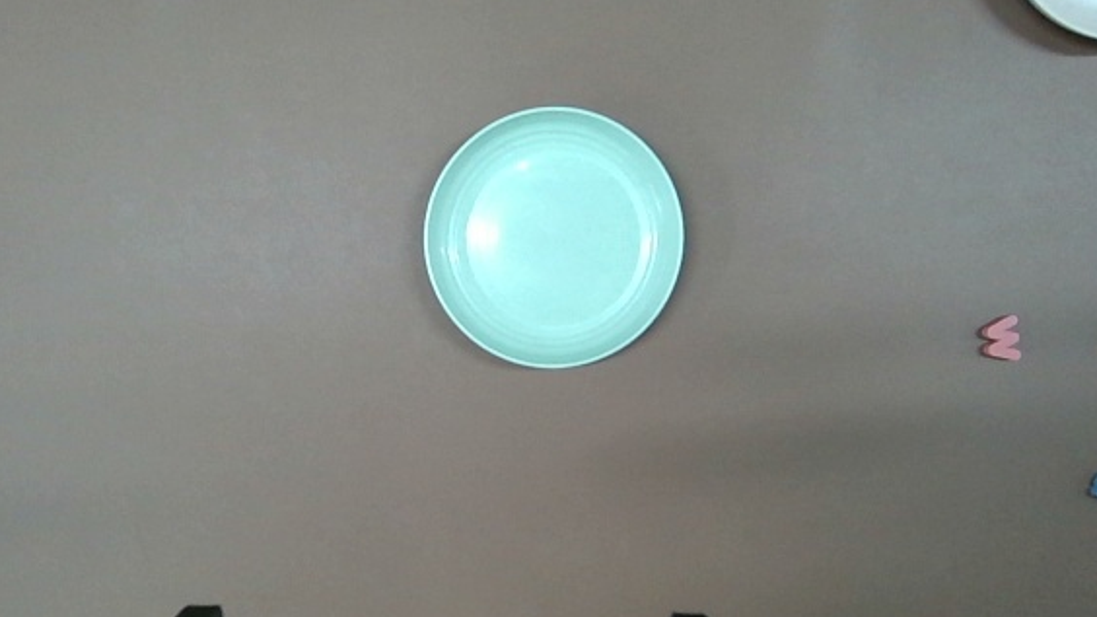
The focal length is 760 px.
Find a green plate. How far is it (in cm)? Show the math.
Pixel: (553, 218)
Edge pixels: (554, 108), (554, 366)
Apparent size = 366 - 108 = 258 px
Actual size ≈ 19.9 cm
Distance from the camera = focal length × actual size / apparent size = 760 × 19.9 / 258 = 58.6 cm
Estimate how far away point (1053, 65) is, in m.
0.574
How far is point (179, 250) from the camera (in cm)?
62.4
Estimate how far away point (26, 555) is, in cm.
66.2
